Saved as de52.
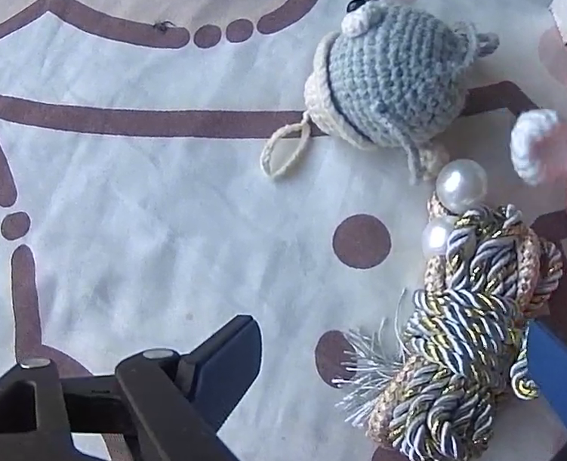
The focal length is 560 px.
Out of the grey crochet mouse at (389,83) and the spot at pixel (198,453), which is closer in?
spot at pixel (198,453)
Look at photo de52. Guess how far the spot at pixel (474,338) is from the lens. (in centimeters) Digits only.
16.3
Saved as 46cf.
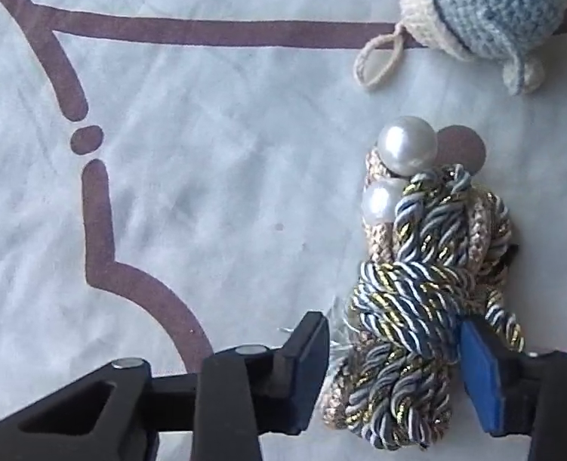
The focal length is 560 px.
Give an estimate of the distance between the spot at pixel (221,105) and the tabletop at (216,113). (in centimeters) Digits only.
0.4
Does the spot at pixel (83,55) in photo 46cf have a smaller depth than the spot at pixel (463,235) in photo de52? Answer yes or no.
no
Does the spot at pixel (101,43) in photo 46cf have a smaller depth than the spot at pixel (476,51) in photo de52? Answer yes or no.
no
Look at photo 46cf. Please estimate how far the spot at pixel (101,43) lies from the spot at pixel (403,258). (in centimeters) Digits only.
15.8
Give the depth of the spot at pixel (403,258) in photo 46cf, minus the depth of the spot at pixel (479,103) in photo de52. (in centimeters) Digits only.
-6.2
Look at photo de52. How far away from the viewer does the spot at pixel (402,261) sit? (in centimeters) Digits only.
20.5
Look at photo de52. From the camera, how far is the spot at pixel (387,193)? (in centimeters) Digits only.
21.1
